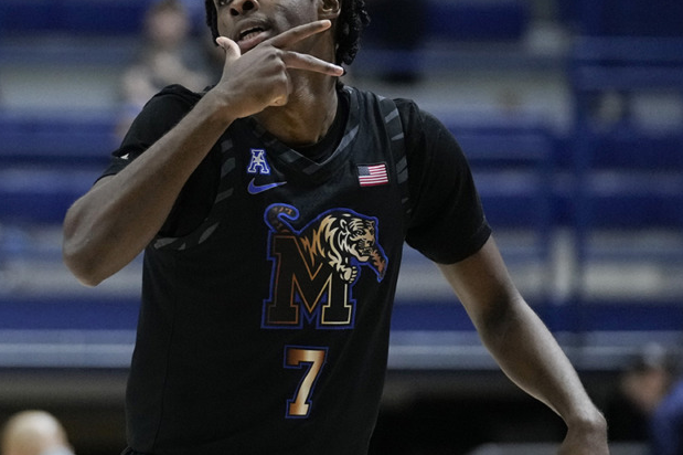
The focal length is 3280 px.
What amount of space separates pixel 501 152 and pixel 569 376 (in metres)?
13.3

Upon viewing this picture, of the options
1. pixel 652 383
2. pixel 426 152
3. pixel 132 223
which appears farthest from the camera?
pixel 652 383

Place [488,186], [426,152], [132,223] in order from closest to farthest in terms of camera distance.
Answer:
[132,223], [426,152], [488,186]

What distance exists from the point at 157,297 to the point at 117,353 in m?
12.9

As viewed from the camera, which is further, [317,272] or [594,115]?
[594,115]

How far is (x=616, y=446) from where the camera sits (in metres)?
20.2

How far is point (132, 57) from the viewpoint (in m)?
23.0

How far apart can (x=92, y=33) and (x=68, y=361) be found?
20.5ft

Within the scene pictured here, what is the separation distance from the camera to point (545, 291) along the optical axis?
20.2 m

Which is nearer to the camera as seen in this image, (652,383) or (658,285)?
(652,383)

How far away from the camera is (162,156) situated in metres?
6.02

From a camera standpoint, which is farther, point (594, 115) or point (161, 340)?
point (594, 115)

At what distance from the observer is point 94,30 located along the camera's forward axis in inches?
997

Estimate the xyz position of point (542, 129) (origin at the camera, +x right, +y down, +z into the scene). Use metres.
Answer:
(1.28, -0.62, 20.85)

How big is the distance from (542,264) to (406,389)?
1.38 m

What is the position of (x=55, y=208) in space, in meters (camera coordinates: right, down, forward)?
(-1.89, -0.13, 21.60)

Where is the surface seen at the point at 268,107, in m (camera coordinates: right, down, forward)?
(-0.15, -0.25, 6.78)

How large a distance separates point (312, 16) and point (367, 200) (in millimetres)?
408

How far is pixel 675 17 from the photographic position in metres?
27.9

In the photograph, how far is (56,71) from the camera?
25.3 metres

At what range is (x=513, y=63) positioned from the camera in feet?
74.0

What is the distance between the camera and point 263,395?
6603mm

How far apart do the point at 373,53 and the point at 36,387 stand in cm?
372
